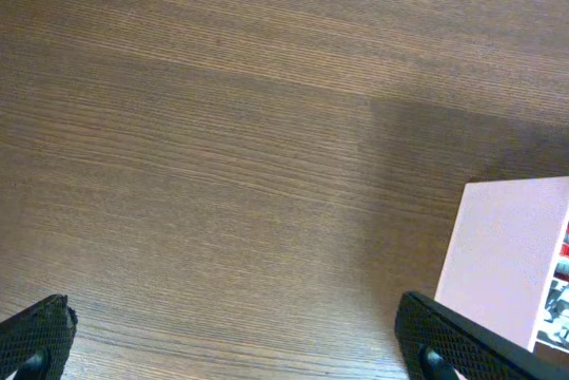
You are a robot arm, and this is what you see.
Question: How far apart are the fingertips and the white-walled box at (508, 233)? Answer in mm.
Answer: The gap is 234 millimetres.

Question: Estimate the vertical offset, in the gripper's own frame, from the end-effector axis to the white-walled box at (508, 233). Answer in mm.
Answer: It's 58 millimetres down in the gripper's frame.

